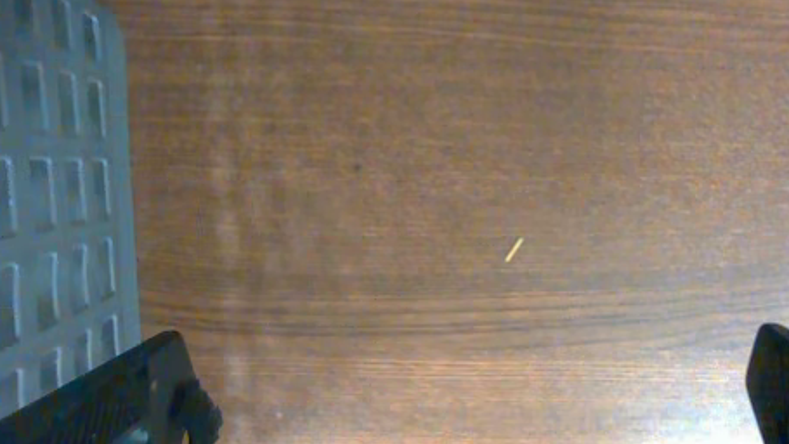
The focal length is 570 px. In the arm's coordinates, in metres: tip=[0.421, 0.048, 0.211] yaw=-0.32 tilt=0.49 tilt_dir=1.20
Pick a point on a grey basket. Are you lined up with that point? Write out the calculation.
Grey basket: pixel (28, 283)
Spot straight below the gripper: (464, 233)
Offset right in the image ~ -0.169 m
Offset up in the image ~ -0.011 m
Image right, in the arm's axes = (cos(yaw), sin(yaw)) = (cos(-0.32), sin(-0.32)) = (0.949, -0.315)
Image up, in the arm's axes = (-sin(yaw), cos(yaw)) = (0.315, 0.949)
Move = offset right * image right + offset up * image up = -0.169 * (0.949, -0.315) + (-0.011) * (0.315, 0.949) = (-0.164, 0.043) m
New position = tip + move = (0.421, 0.048) + (-0.164, 0.043) = (0.257, 0.091) m
Distance to move = sqrt((-0.164)**2 + 0.043**2) = 0.170 m
Lined up (within 0.02 m)? 0.170 >= 0.02, so no
